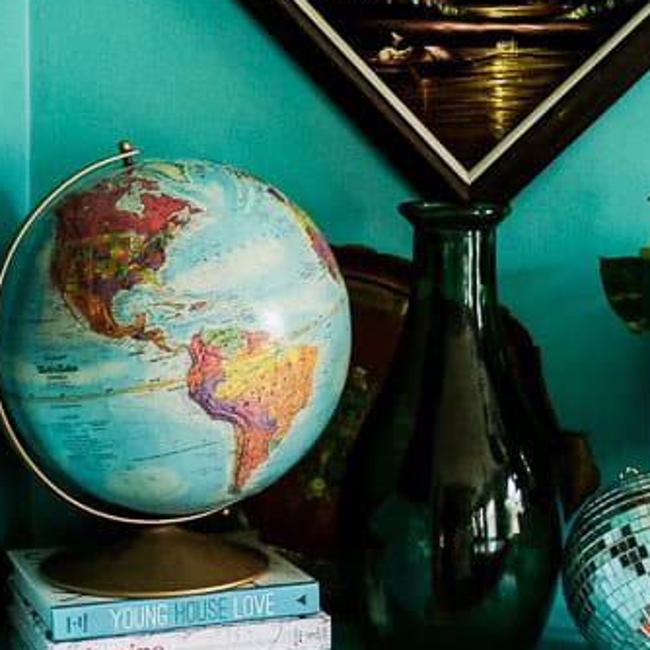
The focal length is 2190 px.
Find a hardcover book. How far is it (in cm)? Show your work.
Location: (166, 645)
Edge pixels: (30, 649), (329, 637)
Size in the image = √((329 − 30)² + (649 − 637)²) = 299 px
Actual size ≈ 24.9 cm
Depth = focal length × actual size / size in the image = 2190 × 24.9 / 299 = 182.4 cm
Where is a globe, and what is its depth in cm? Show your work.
Location: (166, 335)
Edge pixels: (72, 499), (259, 180)
Size in the image = √((259 − 72)² + (499 − 180)²) = 370 px
Actual size ≈ 30.2 cm
Depth = focal length × actual size / size in the image = 2190 × 30.2 / 370 = 178.8 cm
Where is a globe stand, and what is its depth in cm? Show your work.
Location: (154, 565)
Edge pixels: (41, 569), (267, 561)
Size in the image = √((267 − 41)² + (569 − 561)²) = 226 px
Actual size ≈ 19.1 cm
Depth = focal length × actual size / size in the image = 2190 × 19.1 / 226 = 185.1 cm
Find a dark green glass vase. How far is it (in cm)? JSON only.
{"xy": [454, 471], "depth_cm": 182.7}
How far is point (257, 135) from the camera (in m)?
2.091
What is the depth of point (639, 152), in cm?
206.3
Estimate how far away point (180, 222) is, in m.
1.780
